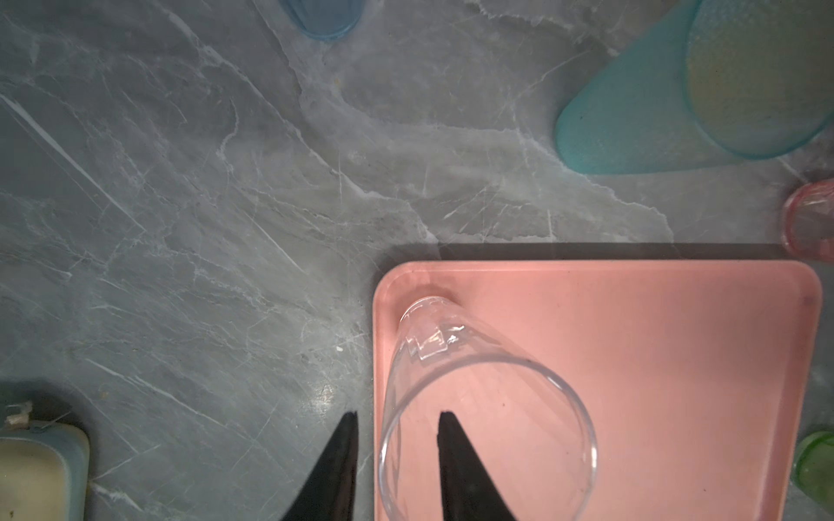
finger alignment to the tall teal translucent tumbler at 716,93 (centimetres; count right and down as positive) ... 13.1, -9.2
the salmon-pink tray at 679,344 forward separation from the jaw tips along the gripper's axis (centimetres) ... 13.6
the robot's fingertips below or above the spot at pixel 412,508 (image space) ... above
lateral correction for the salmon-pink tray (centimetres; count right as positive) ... 24.4
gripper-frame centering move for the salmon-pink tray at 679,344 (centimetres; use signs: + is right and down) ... 24.4, 8.9
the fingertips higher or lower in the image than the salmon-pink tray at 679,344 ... lower
